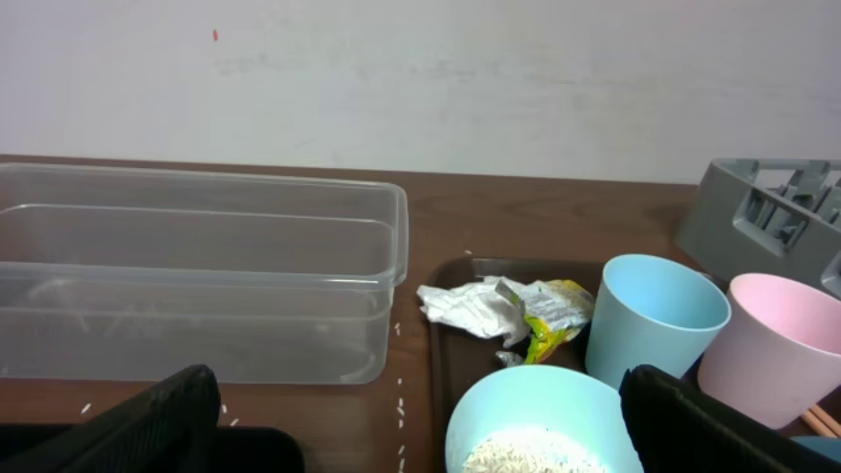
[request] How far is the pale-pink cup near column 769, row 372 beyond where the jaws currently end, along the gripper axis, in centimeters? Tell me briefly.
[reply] Approx. 12.1 cm.
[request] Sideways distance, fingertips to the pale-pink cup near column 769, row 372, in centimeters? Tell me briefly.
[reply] 20.8 cm to the right.
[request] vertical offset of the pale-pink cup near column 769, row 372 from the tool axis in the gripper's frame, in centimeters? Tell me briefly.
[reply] Go 11.2 cm down.
